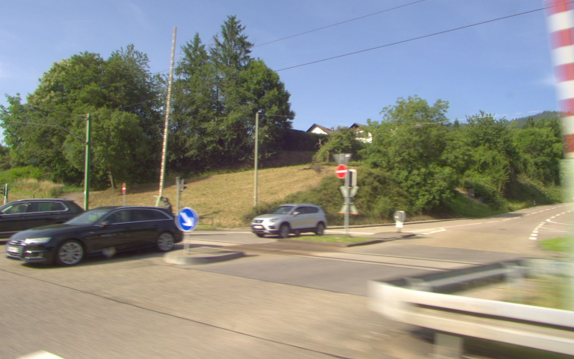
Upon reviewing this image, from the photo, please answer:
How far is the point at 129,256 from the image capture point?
9894mm

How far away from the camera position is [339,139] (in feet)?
141

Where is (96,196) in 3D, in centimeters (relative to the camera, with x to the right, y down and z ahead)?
(-2012, 171, 3701)

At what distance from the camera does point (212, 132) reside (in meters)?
47.1

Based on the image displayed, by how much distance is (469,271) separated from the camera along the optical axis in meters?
8.13

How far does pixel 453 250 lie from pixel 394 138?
2956cm

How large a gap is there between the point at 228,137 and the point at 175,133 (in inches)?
293

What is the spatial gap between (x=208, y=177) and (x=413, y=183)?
2391 cm

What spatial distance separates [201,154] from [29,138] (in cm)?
1967

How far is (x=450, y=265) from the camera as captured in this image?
8.98 meters

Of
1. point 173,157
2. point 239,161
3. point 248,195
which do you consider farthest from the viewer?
point 239,161

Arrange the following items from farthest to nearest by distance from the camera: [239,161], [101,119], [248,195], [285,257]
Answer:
[239,161], [101,119], [248,195], [285,257]

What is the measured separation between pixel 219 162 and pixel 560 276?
44482 mm

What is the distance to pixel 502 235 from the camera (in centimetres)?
2197

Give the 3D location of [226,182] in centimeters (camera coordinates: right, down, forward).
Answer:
(-648, 35, 3758)

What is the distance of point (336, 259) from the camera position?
9721 mm

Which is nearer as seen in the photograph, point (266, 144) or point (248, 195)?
point (248, 195)

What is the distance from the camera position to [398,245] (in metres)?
14.6

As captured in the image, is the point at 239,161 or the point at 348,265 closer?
the point at 348,265

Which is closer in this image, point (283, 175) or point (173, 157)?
point (283, 175)

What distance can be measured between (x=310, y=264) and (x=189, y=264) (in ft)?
9.93

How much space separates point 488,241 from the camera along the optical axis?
17757 millimetres

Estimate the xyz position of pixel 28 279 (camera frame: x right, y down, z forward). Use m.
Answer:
(-5.13, 1.91, 6.87)
